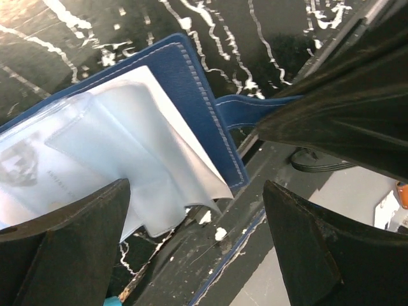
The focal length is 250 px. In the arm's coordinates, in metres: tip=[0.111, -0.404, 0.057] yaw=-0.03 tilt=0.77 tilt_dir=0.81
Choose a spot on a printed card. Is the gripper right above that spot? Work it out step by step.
Printed card: at (29, 169)
Going straight down, the gripper lands at: (191, 182)
Gap right in the image ≈ -0.081 m
Gap up in the image ≈ 0.017 m
Image right, in the arm's axes = (cos(yaw), sin(yaw)) = (cos(-0.03), sin(-0.03)) = (1.000, -0.030)
Image up, in the arm's axes = (-sin(yaw), cos(yaw)) = (0.030, 1.000)
Move = gap right · image right + gap up · image up = -0.081 · (1.000, -0.030) + 0.017 · (0.030, 1.000) = (-0.080, 0.019) m
Goal = tip + move = (0.111, -0.404) + (-0.080, 0.019) = (0.031, -0.385) m
Distance to move = √((-0.080)² + 0.019²) = 0.082 m
Lined up (within 0.02 m)? 0.082 ≥ 0.02, so no
